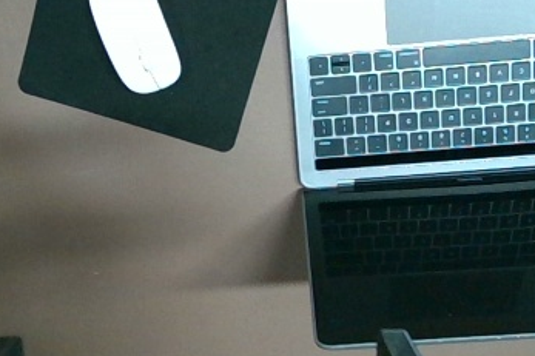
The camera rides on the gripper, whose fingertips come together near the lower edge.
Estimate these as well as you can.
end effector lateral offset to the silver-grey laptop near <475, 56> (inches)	8.3 to the right
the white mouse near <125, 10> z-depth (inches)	20.1
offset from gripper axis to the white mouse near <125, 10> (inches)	3.5 to the left and 5.0 up
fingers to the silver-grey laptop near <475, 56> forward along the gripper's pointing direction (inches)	14.2
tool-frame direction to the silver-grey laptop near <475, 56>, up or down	up
